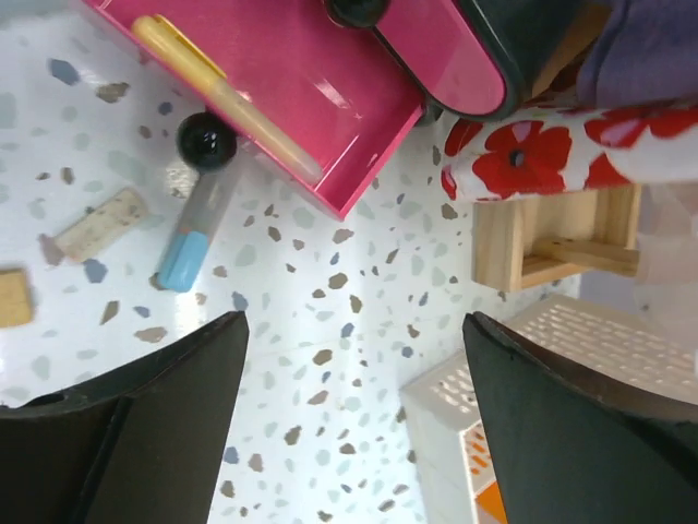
Question: If the picture were mirrored horizontally, on which side of the yellow eraser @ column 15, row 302 would the blue cap @ column 188, row 250 show up, left or right?
Answer: left

Question: Taking error as where the robot ended minus where it should be, in image x increasing rightward: if it should be at the yellow eraser but ended at the blue cap @ column 188, row 250, is the error positive or negative?
Answer: positive

